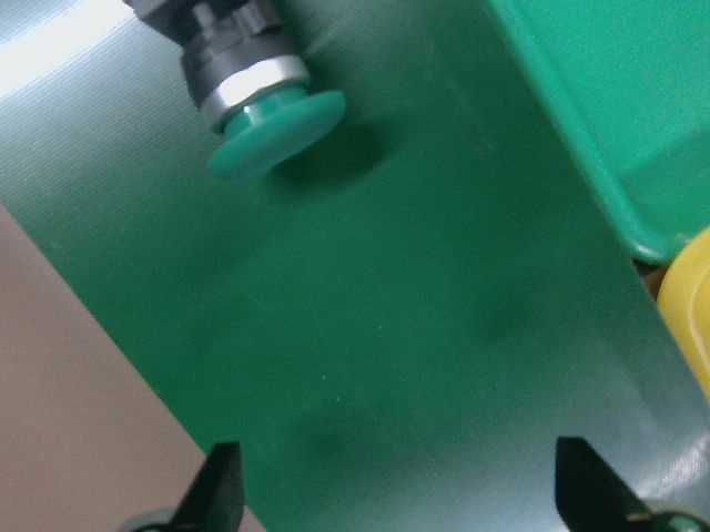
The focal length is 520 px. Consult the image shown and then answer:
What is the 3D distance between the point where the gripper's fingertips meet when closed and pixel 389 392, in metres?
0.018

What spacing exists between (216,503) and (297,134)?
0.090 meters

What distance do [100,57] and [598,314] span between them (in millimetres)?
165

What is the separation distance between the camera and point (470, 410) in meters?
0.167

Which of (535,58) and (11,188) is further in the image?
(535,58)

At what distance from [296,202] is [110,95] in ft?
0.199

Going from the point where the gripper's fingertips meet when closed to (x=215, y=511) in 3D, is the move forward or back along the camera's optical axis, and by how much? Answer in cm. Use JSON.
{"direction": "back", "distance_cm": 4.2}

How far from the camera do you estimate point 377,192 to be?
0.499ft

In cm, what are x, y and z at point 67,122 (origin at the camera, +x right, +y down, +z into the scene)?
(-8.4, -4.1, 14.8)

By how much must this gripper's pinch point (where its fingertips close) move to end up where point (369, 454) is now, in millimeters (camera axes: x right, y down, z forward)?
(-8, 5, 10)

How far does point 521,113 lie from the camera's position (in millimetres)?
147

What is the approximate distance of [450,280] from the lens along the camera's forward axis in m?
0.158

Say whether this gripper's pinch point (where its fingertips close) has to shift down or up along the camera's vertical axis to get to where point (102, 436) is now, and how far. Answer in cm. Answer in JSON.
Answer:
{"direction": "down", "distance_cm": 2.5}

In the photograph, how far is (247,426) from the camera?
0.550 ft

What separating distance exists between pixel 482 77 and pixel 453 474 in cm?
12.5

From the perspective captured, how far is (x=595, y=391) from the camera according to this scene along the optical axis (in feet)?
0.542

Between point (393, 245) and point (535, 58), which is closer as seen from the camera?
point (393, 245)

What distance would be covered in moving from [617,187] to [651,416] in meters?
0.087

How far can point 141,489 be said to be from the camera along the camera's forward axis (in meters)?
0.255

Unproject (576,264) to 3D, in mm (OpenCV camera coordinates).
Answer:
(66, -1, 156)

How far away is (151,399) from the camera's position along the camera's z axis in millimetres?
244

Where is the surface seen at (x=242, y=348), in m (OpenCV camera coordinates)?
(-0.036, 0.026, 0.162)

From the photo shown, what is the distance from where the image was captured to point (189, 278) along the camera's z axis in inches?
6.20

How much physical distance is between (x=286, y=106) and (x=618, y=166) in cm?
15.9

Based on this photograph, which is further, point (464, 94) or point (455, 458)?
point (455, 458)
